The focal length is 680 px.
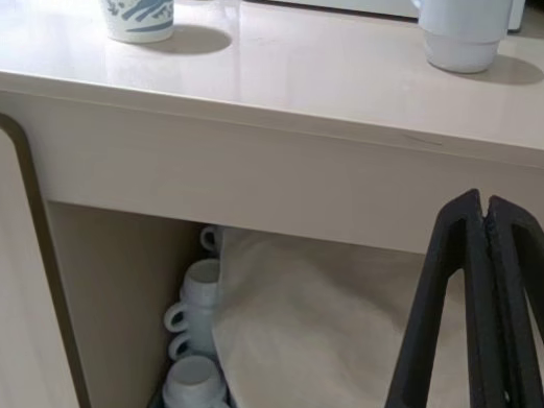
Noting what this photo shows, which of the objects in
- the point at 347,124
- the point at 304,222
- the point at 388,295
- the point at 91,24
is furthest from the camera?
the point at 388,295

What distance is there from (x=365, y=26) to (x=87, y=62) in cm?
25.1

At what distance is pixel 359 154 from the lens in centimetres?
47.9

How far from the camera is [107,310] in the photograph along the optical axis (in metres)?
0.710

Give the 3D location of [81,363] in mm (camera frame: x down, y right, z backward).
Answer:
(149, -171, -677)

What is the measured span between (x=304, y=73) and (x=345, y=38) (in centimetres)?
9.7

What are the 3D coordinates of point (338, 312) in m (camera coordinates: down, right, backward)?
(0.122, 0.076, -0.766)

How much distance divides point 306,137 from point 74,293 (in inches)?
11.12

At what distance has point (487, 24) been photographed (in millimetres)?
529

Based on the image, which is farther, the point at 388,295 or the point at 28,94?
the point at 388,295

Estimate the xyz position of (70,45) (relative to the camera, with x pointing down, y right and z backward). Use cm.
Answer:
(-11.9, -14.7, -57.1)

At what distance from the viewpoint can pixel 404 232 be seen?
505 millimetres

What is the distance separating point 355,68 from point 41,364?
38.7 centimetres

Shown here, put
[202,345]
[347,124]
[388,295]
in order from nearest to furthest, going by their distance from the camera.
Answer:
[347,124] < [388,295] < [202,345]

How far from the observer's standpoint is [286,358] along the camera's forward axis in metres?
0.761

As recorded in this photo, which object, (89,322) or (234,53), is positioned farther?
(89,322)

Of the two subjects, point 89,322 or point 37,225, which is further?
point 89,322

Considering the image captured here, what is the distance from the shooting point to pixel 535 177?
449mm

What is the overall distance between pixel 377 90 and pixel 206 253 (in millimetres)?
489

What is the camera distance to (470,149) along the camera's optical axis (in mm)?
452

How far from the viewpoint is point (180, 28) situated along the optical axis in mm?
613

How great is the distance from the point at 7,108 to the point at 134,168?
9.4 centimetres

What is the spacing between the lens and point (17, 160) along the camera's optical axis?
1.792ft
